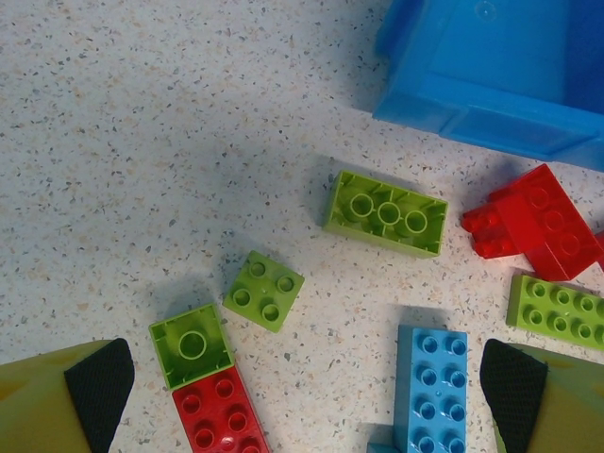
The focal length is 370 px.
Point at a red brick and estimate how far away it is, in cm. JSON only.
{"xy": [222, 415], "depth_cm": 17.2}
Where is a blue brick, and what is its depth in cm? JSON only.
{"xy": [431, 387], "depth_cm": 18.8}
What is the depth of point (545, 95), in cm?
25.5
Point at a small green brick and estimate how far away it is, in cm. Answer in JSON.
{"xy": [192, 344], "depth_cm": 17.7}
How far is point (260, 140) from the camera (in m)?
0.22
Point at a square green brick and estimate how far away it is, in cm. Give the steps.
Pixel: (264, 290)
Opposite edges: (249, 319), (279, 263)
Span in pixels = sqrt((279 - 249)**2 + (319 - 263)**2) = 64 px
Real span ~ 3.1 cm
Distance from the camera = focal length * real span / span in pixels = 370 * 3.1 / 64 = 17.9 cm
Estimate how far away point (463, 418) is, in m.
0.19
